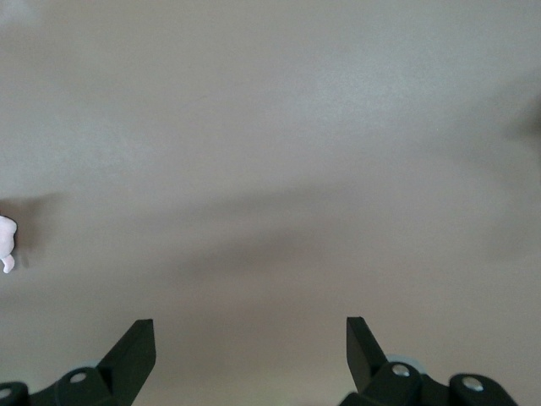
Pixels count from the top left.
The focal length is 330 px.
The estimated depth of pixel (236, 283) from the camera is 62.0 centimeters.
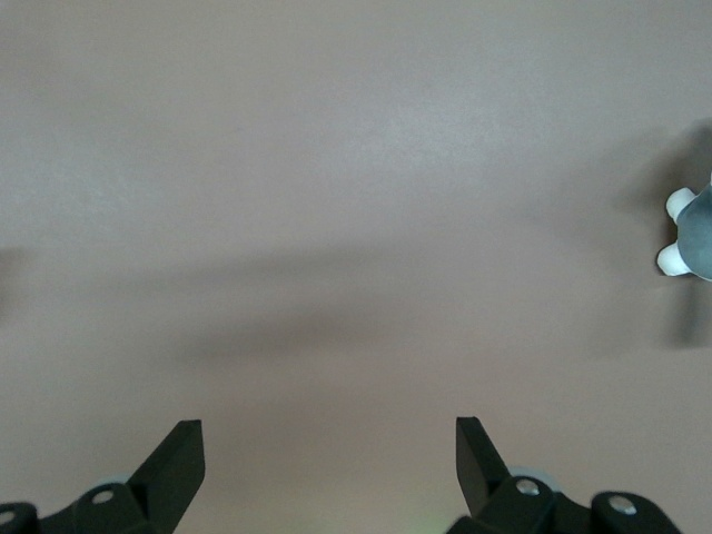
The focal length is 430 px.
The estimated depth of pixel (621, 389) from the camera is 59.7 centimeters.
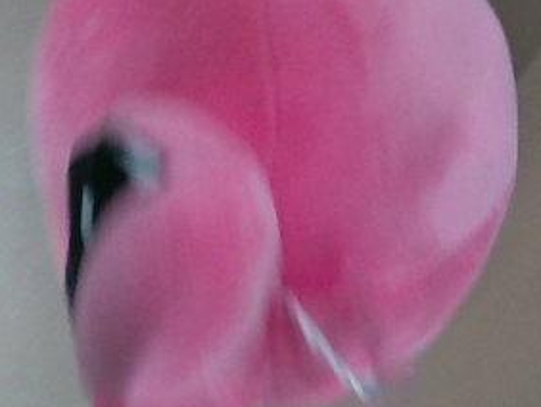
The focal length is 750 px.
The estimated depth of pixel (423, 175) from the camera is 19.7 centimeters.
